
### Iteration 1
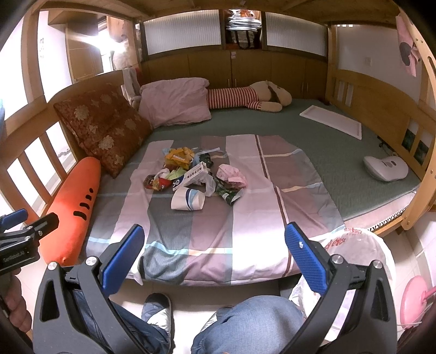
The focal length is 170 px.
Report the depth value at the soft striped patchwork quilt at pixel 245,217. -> 46.2 cm

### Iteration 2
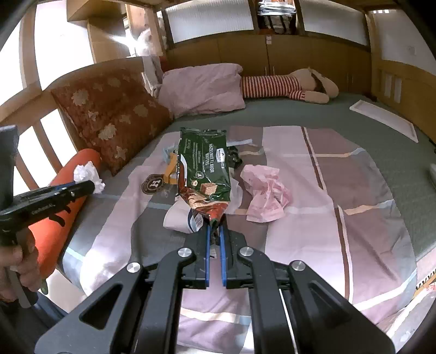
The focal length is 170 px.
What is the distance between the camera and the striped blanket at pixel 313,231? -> 25.0 cm
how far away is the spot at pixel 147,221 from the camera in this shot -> 33.8 cm
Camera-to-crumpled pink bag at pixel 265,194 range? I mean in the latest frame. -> 29.3 cm
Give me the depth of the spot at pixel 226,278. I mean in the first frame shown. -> 36.7 cm
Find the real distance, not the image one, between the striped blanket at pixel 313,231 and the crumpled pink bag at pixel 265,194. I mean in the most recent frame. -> 11.4 cm
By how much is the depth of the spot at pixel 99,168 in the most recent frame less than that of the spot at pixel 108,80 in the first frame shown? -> 25.3 cm
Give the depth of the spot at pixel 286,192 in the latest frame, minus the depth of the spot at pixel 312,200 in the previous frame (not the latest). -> -18.1 cm
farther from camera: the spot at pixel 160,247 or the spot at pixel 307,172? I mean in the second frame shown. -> the spot at pixel 307,172
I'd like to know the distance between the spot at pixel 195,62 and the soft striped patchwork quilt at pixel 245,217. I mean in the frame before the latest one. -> 139.7 cm
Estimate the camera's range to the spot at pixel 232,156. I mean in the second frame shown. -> 40.9 cm
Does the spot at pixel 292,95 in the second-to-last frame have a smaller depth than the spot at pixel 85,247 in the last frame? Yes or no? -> no
